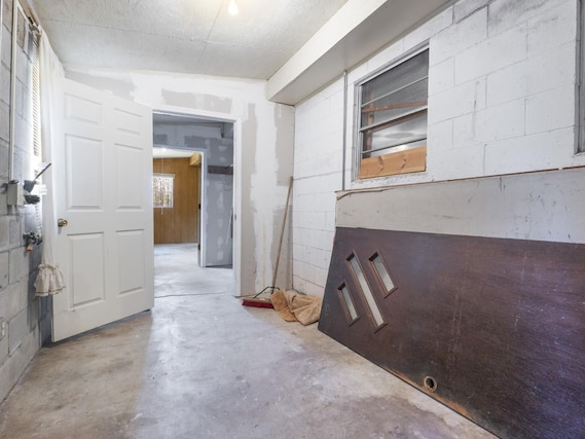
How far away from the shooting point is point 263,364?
6.94 feet

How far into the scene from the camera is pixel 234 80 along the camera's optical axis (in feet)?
12.0

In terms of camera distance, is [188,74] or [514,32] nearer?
[514,32]

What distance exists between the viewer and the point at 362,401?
67.0 inches

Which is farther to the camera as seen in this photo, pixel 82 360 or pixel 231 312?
pixel 231 312

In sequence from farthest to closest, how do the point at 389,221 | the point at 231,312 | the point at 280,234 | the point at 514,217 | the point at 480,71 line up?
the point at 280,234 > the point at 231,312 > the point at 389,221 > the point at 480,71 > the point at 514,217

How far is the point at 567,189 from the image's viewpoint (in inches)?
54.8

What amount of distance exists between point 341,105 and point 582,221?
2178mm

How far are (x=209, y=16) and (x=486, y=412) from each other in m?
2.99

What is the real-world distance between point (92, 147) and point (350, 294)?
2.34 meters

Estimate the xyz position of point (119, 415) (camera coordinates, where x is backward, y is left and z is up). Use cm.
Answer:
(-158, 83, -94)

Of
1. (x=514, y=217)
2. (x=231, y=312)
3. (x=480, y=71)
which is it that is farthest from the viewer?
(x=231, y=312)

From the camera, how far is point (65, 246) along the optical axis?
2474 mm

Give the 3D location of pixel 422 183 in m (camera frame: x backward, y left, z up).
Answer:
(-2.06, -0.82, 0.23)

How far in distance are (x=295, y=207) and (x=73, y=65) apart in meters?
2.60

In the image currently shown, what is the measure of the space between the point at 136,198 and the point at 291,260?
1.80 metres

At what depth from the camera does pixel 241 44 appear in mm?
2894

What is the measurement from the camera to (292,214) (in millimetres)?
3906

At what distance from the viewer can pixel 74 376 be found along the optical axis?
1957 mm

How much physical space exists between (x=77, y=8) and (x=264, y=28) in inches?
52.4

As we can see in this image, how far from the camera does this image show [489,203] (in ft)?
5.53

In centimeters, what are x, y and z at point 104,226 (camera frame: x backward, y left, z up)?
(-274, 156, -6)
